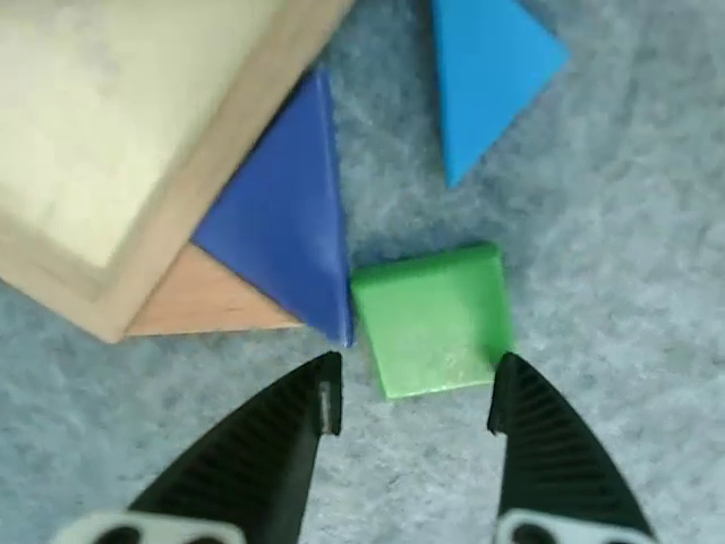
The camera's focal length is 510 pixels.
Q1. Determine whether the light blue triangle at (487, 68) is positioned at a distance of less than 3 inches from the camera. (Y/N)
A1. N.

Q2. Find the distance between the dark blue triangle at (284, 221) and the light blue triangle at (487, 68). Use inches.
A2. Around 2.0 inches.

Q3. Calculate the distance from pixel (52, 88) to the wood-coloured triangle at (210, 304). Use inches.
A3. I get 2.3 inches.

Q4. which is nearer, pixel (496, 94) or the green square at (436, 321)
A4. The closer one is pixel (496, 94).

Q5. From this vantage point, how far off is the wood-coloured triangle at (210, 304) in inches?
A5. The camera is 4.9 inches from the wood-coloured triangle at (210, 304).

Q6. Depth estimate for the dark blue triangle at (284, 221), please. Use inches.
A6. Somewhere near 4.4 inches.

